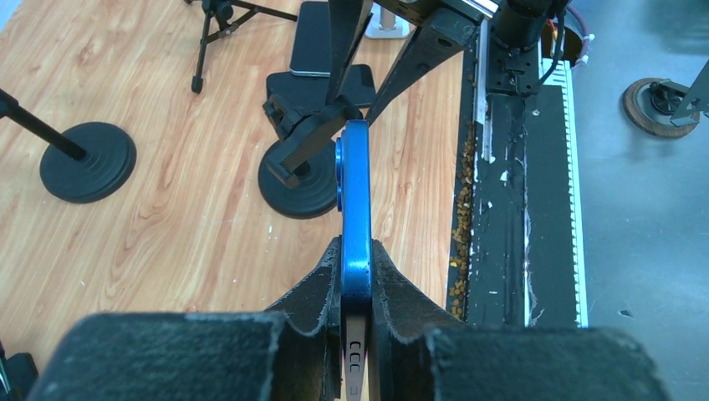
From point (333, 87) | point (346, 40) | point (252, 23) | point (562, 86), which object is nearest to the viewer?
point (346, 40)

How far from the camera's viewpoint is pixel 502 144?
468 mm

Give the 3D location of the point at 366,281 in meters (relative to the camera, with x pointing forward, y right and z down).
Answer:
(0.089, 0.001, 0.019)

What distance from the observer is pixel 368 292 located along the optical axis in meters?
0.090

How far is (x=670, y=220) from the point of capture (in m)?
0.426

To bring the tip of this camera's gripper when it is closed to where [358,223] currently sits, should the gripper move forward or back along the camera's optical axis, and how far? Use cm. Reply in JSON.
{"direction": "back", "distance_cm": 5.4}

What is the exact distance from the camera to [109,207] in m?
0.442

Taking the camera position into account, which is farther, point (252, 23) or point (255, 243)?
point (252, 23)

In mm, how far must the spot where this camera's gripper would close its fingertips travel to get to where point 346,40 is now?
131

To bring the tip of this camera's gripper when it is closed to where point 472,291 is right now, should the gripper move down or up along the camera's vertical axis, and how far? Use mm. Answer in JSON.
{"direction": "down", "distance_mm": 80}

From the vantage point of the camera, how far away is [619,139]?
468 millimetres

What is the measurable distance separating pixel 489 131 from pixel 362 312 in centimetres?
44.2

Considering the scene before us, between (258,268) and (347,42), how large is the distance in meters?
0.284

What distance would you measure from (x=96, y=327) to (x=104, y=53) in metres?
0.657

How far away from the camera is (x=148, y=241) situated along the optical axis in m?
0.426

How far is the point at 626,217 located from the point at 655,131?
0.432 feet

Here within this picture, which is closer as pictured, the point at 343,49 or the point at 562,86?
the point at 343,49

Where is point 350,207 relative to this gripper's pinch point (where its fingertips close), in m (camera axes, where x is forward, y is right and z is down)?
(-0.052, -0.001, -0.016)

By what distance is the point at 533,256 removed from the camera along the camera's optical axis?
0.411 metres

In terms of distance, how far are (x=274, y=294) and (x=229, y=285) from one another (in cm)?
5.3

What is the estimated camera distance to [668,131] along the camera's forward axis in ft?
1.512

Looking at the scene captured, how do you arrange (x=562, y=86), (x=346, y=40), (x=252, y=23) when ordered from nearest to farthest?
(x=346, y=40) < (x=562, y=86) < (x=252, y=23)

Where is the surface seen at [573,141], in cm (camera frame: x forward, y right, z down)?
(46.7, 27.7, -8.1)

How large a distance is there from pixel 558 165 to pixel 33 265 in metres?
0.643

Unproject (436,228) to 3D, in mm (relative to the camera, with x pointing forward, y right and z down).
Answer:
(429, 89, 29)

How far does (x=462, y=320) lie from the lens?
0.401 m

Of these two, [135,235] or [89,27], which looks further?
[89,27]
